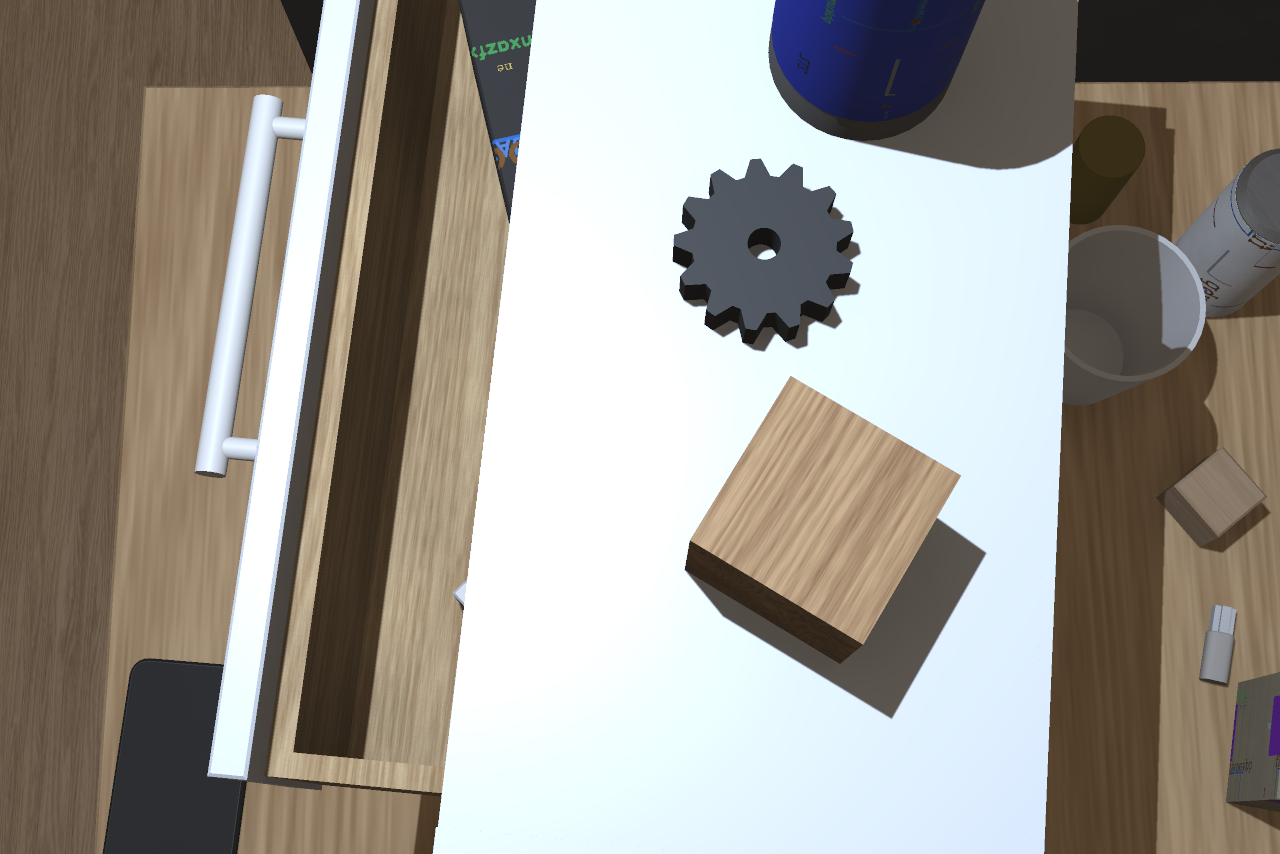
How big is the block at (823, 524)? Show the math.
Actual size ≈ 5.3 cm
Opposite edges: (732, 471), (904, 571)
Apparent size = √((904 − 732)² + (571 − 471)²) = 199 px
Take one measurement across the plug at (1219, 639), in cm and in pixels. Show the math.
Actual size ≈ 4.3 cm
Opposite edges: (1213, 682), (1224, 606)
Apparent size = √((1224 − 1213)² + (682 − 606)²) = 77 px
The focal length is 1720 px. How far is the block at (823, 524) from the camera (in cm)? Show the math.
Depth = focal length × actual size / apparent size = 1720 × 5.3 / 199 = 45.8 cm
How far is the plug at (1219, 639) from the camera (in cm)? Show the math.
Depth = focal length × actual size / apparent size = 1720 × 4.3 / 77 = 96.1 cm
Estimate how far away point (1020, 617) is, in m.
0.508
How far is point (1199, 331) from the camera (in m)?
0.895
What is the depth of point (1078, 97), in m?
1.036
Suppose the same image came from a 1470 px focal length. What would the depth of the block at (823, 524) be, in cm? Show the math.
Depth = focal length × actual size / apparent size = 1470 × 5.3 / 199 = 39.2 cm
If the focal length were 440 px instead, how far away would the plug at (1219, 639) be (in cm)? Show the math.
Depth = focal length × actual size / apparent size = 440 × 4.3 / 77 = 24.6 cm
